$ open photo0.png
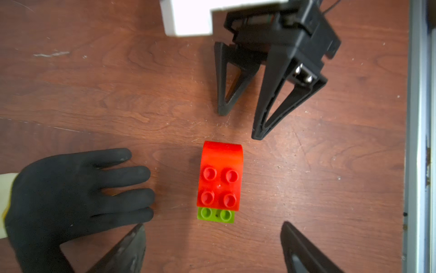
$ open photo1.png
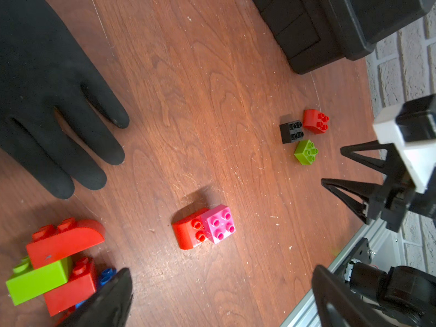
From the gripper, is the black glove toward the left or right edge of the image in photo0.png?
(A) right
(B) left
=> B
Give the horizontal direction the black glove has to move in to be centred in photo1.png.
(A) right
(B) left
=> A
